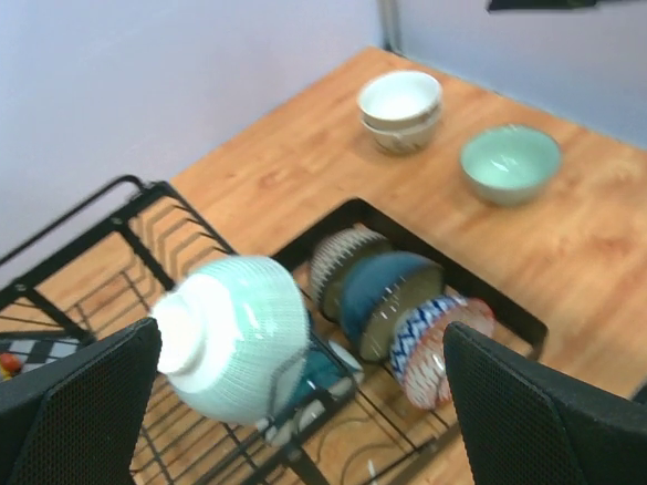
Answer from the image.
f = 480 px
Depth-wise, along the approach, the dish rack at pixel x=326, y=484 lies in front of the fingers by 1.2cm.
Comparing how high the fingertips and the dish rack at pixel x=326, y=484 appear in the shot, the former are higher.
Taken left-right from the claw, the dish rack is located 1.7cm right.
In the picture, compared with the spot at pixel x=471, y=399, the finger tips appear higher.
